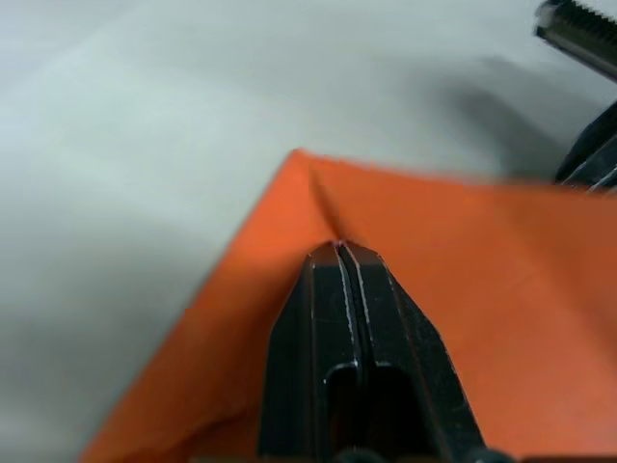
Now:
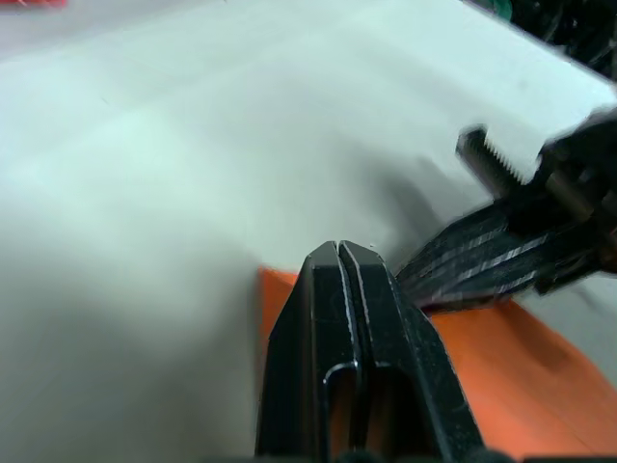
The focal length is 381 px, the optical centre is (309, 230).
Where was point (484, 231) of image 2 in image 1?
moved
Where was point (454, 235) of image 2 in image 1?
moved
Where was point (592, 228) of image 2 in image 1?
out of view
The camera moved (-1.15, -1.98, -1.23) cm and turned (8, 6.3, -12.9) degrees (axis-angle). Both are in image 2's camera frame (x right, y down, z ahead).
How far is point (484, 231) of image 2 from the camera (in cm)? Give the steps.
In image 1: it moved, so can't triangulate
Depth by eye ≈ 12.8 cm
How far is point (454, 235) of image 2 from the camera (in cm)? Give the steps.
In image 1: it moved, so can't triangulate
Depth by eye ≈ 12.9 cm
